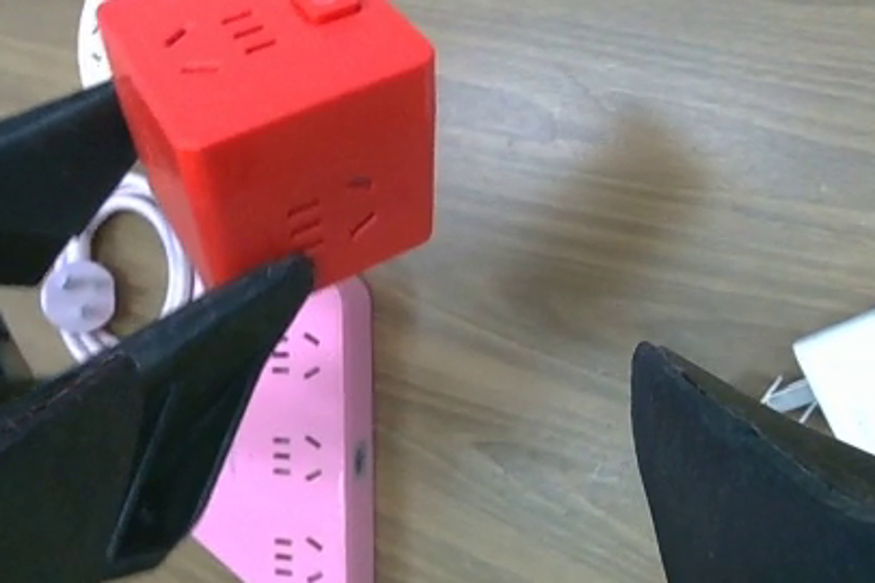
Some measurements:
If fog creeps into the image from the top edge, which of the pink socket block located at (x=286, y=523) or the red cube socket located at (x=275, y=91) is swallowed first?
The red cube socket.
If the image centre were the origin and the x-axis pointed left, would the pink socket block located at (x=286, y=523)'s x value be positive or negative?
Positive.
